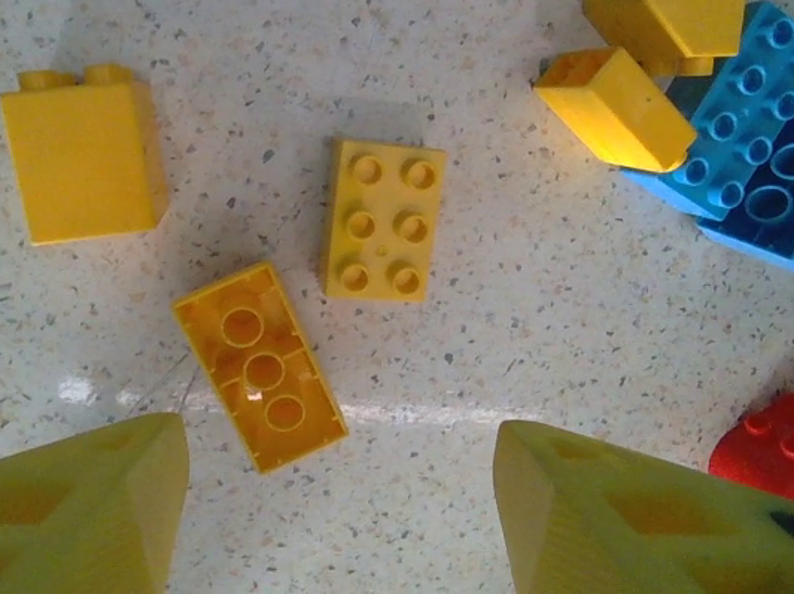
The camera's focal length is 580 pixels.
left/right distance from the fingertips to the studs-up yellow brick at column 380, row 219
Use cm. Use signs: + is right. +1.2
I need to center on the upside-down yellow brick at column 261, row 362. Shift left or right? left
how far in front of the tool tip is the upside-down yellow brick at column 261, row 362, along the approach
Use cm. 7.4
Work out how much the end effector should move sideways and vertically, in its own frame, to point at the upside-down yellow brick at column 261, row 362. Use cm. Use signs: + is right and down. -2.4, +4.3
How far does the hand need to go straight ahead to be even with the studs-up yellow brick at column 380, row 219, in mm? 90
